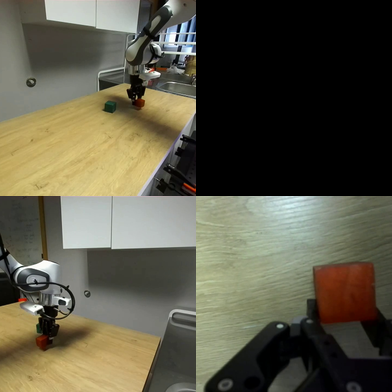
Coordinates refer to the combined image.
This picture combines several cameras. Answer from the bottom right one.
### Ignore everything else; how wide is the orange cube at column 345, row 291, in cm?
4.1 cm

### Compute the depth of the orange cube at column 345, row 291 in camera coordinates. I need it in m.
0.139 m

